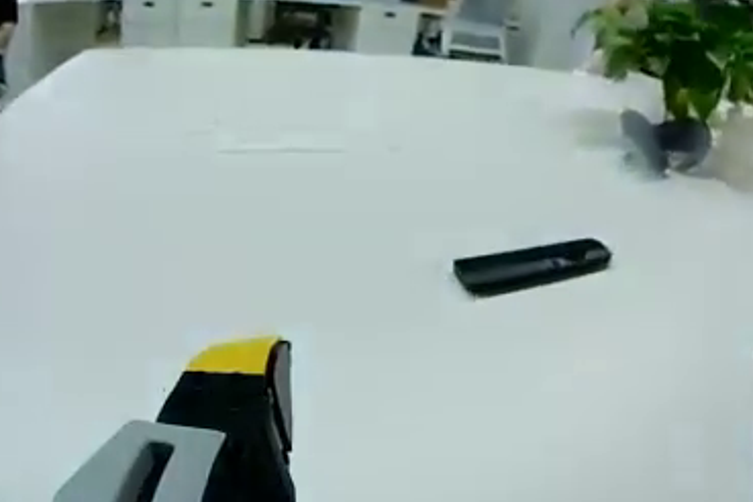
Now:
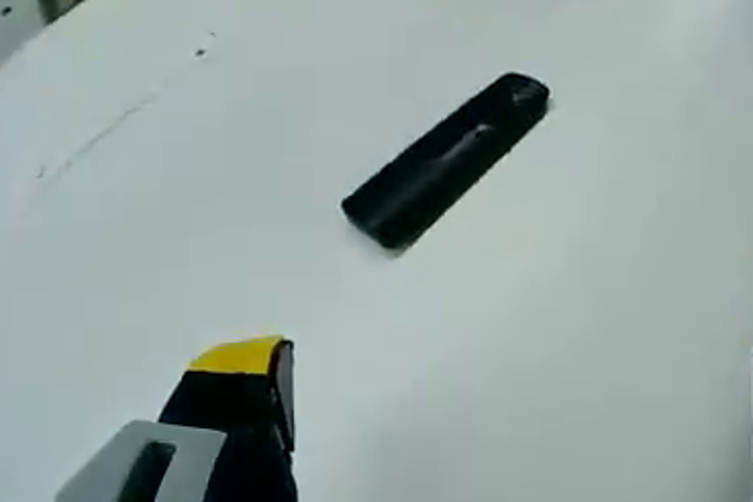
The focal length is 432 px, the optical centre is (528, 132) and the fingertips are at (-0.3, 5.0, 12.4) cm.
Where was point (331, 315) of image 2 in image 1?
[409, 334]
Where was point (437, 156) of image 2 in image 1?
[526, 262]
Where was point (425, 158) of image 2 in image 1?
[518, 260]
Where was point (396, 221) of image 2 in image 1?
[488, 285]
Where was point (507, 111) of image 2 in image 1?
[579, 258]
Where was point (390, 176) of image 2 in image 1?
[492, 259]
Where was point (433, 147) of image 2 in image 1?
[526, 257]
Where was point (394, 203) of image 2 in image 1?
[489, 273]
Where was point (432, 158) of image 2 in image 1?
[522, 261]
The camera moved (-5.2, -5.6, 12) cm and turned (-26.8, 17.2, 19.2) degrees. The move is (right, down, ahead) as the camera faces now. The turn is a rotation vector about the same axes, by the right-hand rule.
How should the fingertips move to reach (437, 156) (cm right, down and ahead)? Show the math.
In image 1: (526, 262)
Lens distortion: too large to triangulate
Estimated depth ~ 23.5 cm
Right of the camera = (x - centre x) * depth / focal length = (437 - 528) * 23.5 / 432 = -5.0 cm
Down from the camera = (y - centre y) * depth / focal length = (156 - 132) * 23.5 / 432 = 1.3 cm
Offset = (right, down, depth) - fingertips = (-5.0, 1.3, 23.5) - (-0.3, 5.0, 12.4) = (-4.7, -3.7, 11.1) cm
Between the fingers? no
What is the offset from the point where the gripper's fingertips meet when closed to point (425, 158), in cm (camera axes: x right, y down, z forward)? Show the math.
In image 1: (518, 260)
Lens distortion: too large to triangulate
Estimated depth ~ 23.3 cm
Right of the camera = (x - centre x) * depth / focal length = (425 - 528) * 23.3 / 432 = -5.6 cm
Down from the camera = (y - centre y) * depth / focal length = (158 - 132) * 23.3 / 432 = 1.4 cm
Offset = (right, down, depth) - fingertips = (-5.6, 1.4, 23.3) - (-0.3, 5.0, 12.4) = (-5.3, -3.6, 10.9) cm
Between the fingers? no
